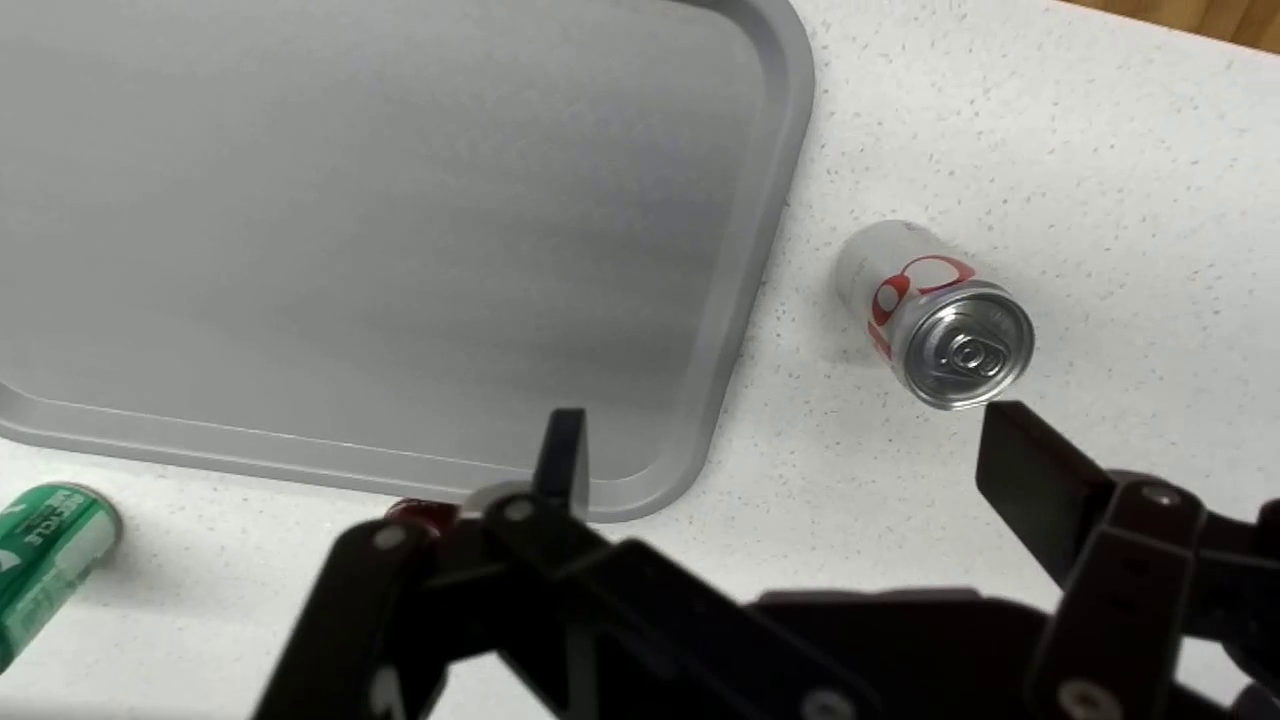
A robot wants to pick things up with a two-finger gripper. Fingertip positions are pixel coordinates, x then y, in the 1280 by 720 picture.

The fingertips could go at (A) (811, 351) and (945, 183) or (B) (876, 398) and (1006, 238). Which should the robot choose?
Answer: B

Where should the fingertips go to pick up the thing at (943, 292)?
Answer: [[869, 378], [1007, 259]]

